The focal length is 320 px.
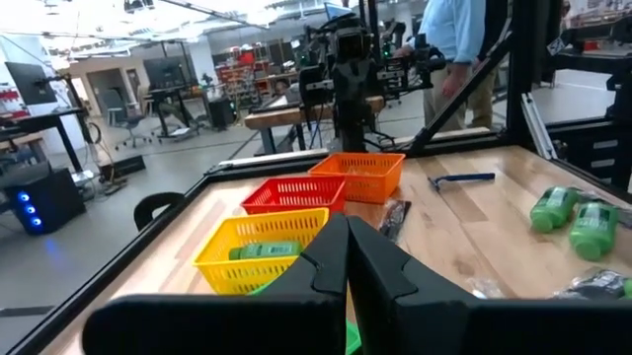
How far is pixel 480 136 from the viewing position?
2.737 ft

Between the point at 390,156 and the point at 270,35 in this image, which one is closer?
the point at 390,156

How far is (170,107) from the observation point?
14.667ft

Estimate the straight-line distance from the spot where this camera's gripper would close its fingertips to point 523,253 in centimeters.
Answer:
39.1

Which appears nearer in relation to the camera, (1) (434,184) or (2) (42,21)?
(1) (434,184)

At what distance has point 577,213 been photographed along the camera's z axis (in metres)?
0.426

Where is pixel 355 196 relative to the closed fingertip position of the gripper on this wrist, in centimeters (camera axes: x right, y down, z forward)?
(6.3, 1.3, 52.3)

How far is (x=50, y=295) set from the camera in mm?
2131

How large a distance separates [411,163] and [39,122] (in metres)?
3.835

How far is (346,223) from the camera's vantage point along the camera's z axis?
97 mm

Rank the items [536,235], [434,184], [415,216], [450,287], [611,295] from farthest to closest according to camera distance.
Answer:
[434,184] → [415,216] → [536,235] → [611,295] → [450,287]

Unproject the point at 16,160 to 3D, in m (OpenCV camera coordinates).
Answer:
(-3.106, -0.207, 3.256)

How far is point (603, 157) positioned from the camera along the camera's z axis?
79.3cm

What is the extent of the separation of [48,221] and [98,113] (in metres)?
1.751

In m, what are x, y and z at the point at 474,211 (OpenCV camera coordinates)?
(0.258, 0.051, 0.524)

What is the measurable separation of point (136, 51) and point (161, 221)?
4502mm

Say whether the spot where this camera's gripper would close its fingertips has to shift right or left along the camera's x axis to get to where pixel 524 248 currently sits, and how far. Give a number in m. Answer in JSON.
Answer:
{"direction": "right", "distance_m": 0.258}

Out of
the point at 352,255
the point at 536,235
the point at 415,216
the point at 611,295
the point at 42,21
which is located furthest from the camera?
the point at 42,21

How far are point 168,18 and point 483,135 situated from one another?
4.464 metres

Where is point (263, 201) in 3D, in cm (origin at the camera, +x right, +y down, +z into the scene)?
(-10.6, 4.1, 62.0)

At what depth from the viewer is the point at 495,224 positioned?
47.8 centimetres

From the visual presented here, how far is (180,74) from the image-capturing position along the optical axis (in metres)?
4.382

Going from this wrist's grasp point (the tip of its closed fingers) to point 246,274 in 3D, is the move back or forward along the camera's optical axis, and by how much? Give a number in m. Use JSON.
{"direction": "forward", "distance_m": 0.291}

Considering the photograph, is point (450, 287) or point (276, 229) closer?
point (450, 287)

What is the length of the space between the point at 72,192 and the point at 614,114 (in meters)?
4.182

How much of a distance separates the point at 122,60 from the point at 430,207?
4859mm

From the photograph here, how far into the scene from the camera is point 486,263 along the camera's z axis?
39.4cm
